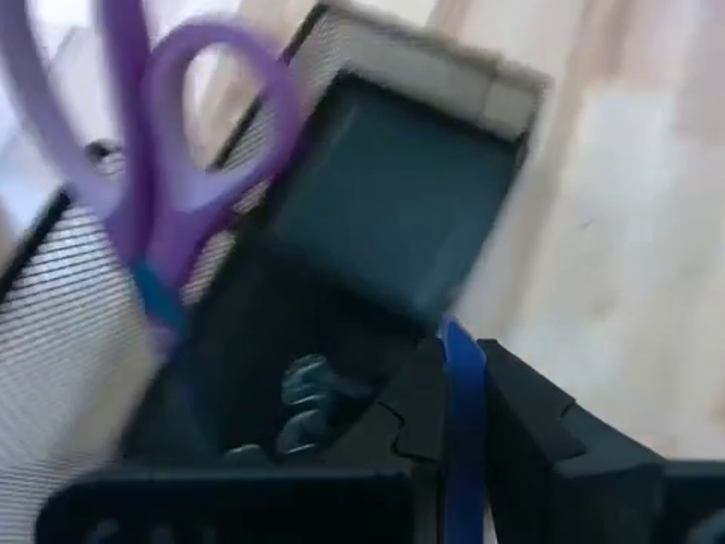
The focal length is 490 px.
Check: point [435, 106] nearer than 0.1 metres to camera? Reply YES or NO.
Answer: NO
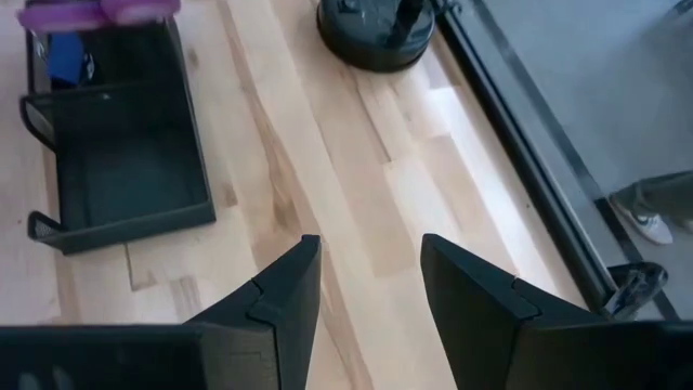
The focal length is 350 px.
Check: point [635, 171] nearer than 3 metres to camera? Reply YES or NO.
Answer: YES
